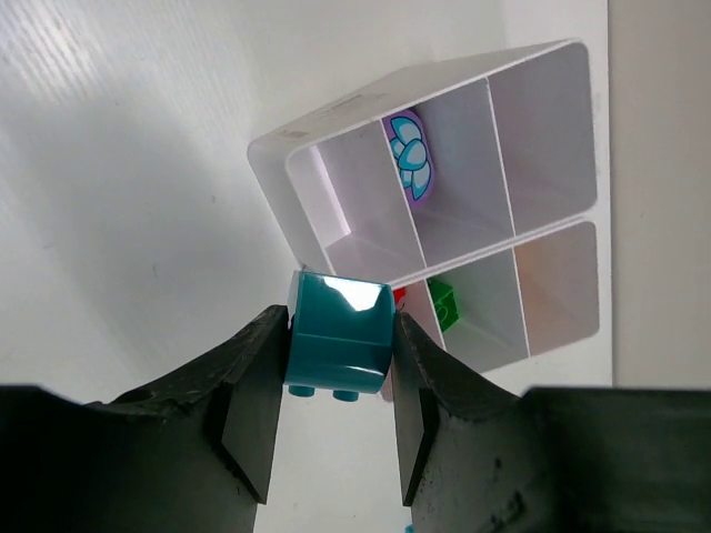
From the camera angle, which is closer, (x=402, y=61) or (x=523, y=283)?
(x=402, y=61)

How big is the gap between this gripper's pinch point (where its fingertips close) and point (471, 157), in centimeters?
14.7

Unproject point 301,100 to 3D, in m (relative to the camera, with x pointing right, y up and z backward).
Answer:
(-0.035, 0.110, -0.281)

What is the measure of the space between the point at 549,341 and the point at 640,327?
337 mm

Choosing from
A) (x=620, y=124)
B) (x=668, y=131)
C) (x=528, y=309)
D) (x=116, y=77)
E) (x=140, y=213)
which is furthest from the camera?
(x=620, y=124)

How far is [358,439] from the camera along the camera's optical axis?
402mm

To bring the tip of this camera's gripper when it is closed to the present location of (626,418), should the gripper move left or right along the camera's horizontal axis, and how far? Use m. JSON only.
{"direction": "right", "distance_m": 0.026}

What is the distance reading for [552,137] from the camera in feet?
0.823

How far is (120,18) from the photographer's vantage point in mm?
221

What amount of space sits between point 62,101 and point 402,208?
184mm

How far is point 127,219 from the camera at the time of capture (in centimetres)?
25.1

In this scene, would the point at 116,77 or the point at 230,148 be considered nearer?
the point at 116,77

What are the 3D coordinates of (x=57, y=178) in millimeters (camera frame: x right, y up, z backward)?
(-158, 49, -228)

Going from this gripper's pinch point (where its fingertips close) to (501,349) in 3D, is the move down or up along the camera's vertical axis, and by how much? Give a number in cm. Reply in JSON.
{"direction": "down", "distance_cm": 3.9}

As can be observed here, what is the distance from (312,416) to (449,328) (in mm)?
136

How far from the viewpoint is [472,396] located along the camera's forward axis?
76 mm

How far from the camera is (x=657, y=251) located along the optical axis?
482 mm

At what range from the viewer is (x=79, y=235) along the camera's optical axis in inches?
9.49

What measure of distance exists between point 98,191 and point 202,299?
89 millimetres

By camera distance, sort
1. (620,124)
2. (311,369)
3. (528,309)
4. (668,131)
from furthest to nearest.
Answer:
(620,124) > (668,131) > (528,309) > (311,369)

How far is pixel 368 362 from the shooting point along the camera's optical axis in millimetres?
137

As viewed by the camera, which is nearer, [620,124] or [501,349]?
[501,349]

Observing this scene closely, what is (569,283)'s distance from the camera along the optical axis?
298mm

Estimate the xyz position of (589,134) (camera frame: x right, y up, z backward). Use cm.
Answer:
(12.5, 7.3, -23.2)

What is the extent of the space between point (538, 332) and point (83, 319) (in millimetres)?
298

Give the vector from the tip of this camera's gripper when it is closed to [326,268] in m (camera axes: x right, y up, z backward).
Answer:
(-0.011, 0.018, -0.104)

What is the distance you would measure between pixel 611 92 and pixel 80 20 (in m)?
0.458
